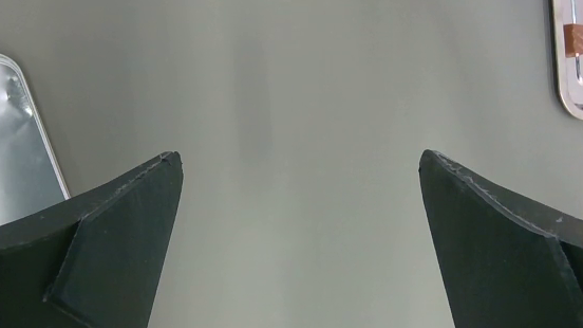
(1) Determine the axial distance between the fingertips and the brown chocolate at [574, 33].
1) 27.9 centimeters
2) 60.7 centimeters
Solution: 1
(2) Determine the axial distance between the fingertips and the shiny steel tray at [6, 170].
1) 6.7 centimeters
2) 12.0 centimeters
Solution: 1
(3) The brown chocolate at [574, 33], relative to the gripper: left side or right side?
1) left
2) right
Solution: 2
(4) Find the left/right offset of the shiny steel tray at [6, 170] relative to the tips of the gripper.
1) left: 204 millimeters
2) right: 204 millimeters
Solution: 1
